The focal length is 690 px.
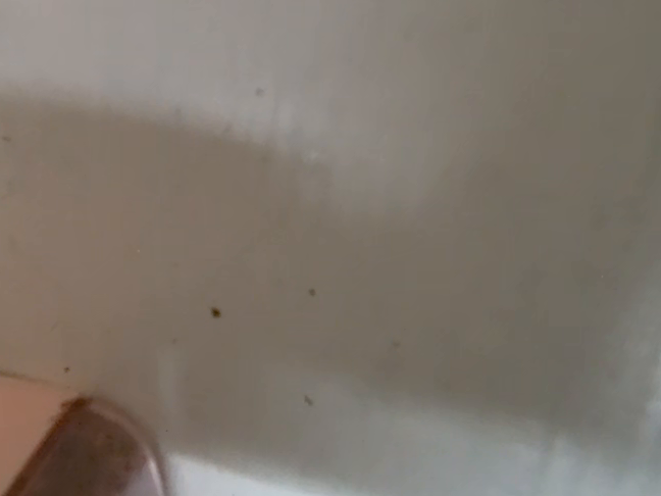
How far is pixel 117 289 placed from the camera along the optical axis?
94 mm

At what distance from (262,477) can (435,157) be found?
2.07 inches

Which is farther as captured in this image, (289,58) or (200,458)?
(200,458)

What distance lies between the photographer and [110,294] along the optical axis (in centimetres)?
9.5

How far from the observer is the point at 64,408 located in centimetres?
10.0

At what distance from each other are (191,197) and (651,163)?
5.0cm

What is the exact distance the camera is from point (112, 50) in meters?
0.079

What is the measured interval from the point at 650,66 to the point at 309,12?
3.3cm

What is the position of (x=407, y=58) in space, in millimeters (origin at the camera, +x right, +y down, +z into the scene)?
(7, -19, 76)

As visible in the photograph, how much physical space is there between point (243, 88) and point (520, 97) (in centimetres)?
2.9

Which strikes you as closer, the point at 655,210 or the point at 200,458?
the point at 655,210

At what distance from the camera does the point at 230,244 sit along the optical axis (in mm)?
89

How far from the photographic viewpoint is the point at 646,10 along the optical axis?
7.2cm

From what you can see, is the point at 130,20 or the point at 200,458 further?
the point at 200,458

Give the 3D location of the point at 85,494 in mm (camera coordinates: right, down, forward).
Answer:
(-34, 31, 90)

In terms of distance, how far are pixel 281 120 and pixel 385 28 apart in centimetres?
1.5

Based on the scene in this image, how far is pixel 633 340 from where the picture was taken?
0.087 metres

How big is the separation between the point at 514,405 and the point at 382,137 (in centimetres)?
3.6

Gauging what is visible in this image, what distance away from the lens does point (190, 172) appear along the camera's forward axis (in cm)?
8.5

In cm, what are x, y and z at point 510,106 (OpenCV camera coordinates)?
(1.8, -1.4, 7.7)

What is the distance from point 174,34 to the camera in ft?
0.255
